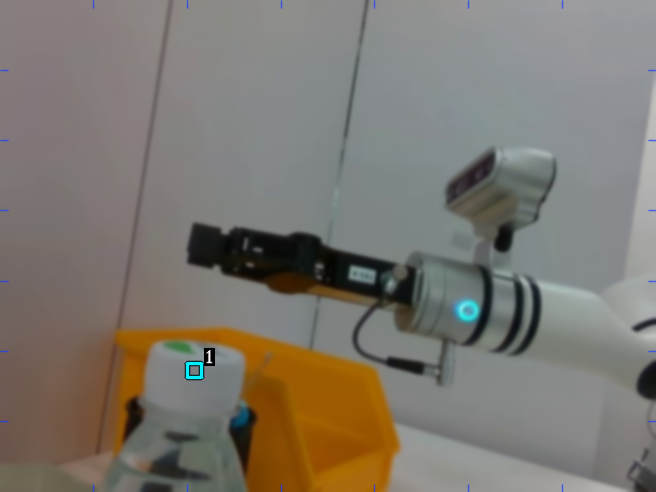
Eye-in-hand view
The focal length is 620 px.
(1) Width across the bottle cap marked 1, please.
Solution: 3.1 centimetres.
